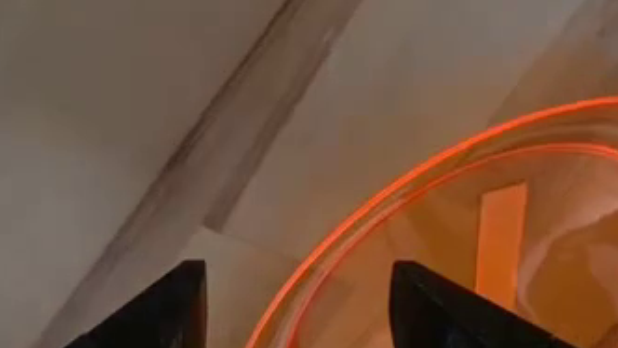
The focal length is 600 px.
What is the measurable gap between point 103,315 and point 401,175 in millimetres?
71

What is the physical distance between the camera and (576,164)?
0.492 ft

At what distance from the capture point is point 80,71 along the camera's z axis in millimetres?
99

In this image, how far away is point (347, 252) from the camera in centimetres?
13.9

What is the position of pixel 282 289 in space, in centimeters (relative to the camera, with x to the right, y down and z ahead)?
(-0.7, 2.7, 13.8)

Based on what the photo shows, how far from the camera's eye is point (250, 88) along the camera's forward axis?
112 millimetres

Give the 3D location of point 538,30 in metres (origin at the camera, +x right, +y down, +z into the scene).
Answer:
(0.046, -0.029, 0.127)

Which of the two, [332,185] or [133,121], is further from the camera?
[332,185]

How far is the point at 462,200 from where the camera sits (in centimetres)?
14.3

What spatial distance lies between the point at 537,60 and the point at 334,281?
0.065 m

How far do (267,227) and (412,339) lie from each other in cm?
4.4

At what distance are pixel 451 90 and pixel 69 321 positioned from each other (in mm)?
93

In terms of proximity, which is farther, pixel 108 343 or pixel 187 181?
pixel 187 181

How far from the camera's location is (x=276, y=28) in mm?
107

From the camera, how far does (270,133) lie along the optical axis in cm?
11.8

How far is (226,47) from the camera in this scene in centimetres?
10.6

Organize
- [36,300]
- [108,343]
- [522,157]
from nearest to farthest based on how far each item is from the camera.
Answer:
1. [108,343]
2. [36,300]
3. [522,157]

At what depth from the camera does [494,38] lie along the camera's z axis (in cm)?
12.4

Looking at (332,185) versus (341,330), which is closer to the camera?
(332,185)

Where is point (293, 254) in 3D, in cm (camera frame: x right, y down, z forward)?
(-0.4, 1.8, 13.4)

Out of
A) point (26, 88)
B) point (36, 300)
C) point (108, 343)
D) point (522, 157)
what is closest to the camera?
point (108, 343)

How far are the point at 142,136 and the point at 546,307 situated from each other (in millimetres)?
126

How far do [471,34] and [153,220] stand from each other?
73 millimetres
